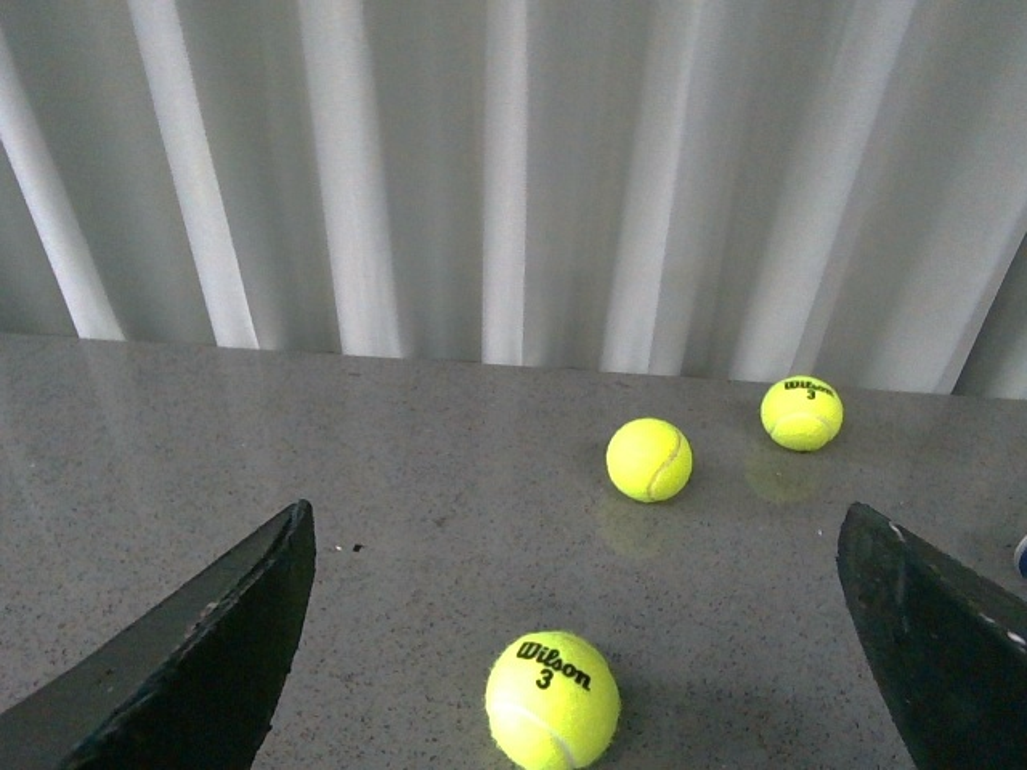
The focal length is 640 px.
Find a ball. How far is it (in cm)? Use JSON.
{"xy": [551, 701], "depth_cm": 30.3}
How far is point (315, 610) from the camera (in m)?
0.41
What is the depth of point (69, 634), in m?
0.39
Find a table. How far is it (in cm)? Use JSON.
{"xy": [241, 433], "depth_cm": 57.0}
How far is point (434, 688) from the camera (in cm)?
36.4
